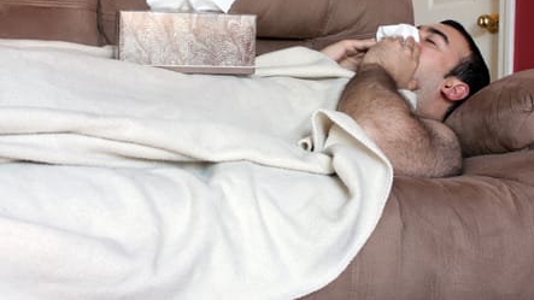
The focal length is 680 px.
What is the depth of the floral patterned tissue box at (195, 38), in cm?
125.8
